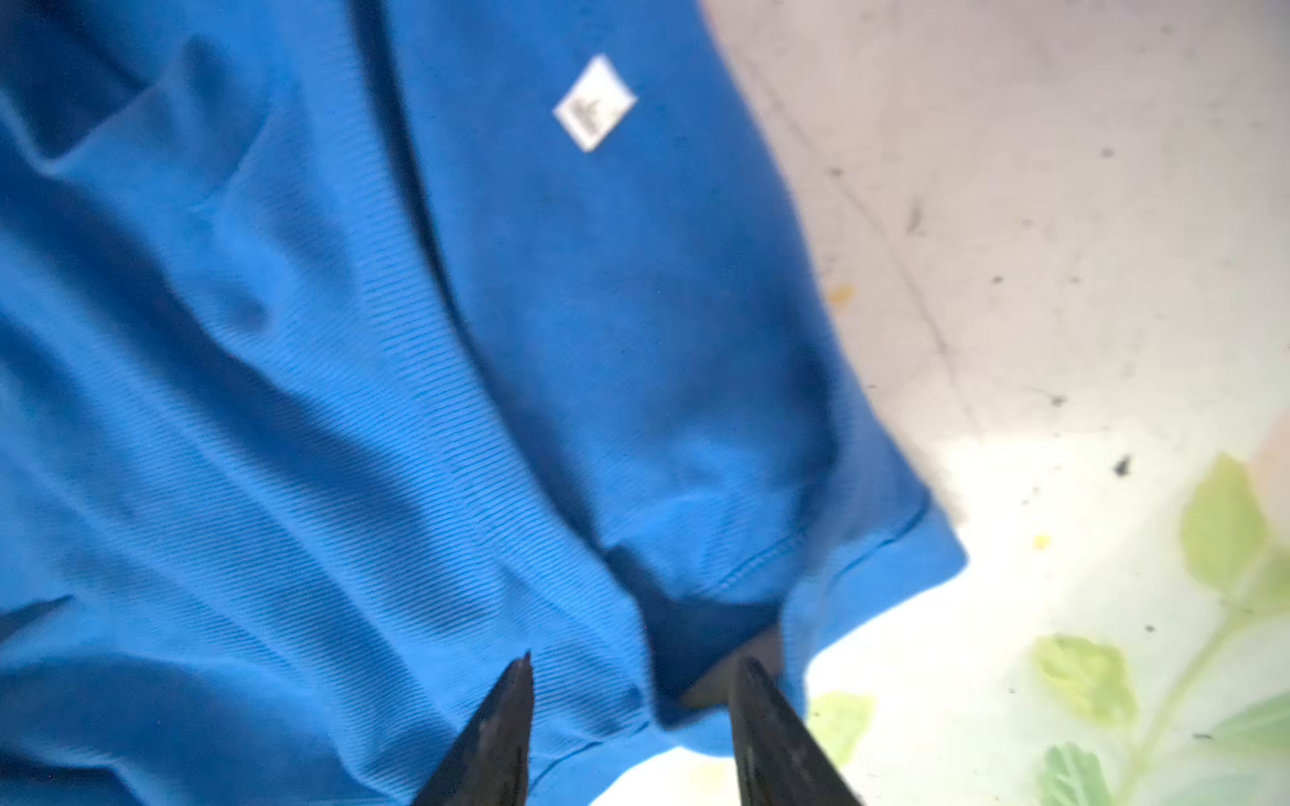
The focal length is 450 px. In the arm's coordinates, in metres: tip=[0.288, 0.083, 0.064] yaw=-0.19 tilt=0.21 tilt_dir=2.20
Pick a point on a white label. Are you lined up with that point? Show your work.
White label: pixel (593, 101)
Where the gripper would land: (651, 553)
Gap right in the picture ≈ -0.015 m
Gap up in the picture ≈ 0.110 m
Picture right, in the arm's axes = (cos(yaw), sin(yaw)) = (cos(-0.19), sin(-0.19)) = (0.982, -0.189)
Picture up, in the arm's axes = (-sin(yaw), cos(yaw)) = (0.189, 0.982)
Move = gap right × picture right + gap up × picture up = -0.015 × (0.982, -0.189) + 0.110 × (0.189, 0.982) = (0.006, 0.111) m
New position = tip + move = (0.288, 0.083) + (0.006, 0.111) = (0.294, 0.194) m
Length of the move = √(0.006² + 0.111²) = 0.111 m
Lined up (within 0.02 m)? 0.111 ≥ 0.02, so no
